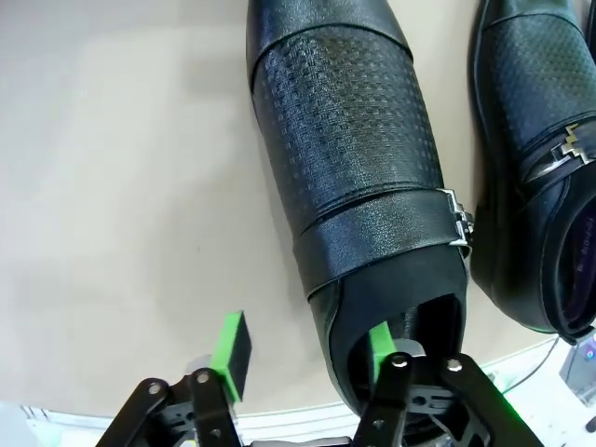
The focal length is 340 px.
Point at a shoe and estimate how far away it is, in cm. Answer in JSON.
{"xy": [379, 232], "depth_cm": 11.5}
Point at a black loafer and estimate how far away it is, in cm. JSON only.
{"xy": [533, 74], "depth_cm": 14.7}
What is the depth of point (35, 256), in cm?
17.2
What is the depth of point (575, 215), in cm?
13.5
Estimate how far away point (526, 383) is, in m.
0.491
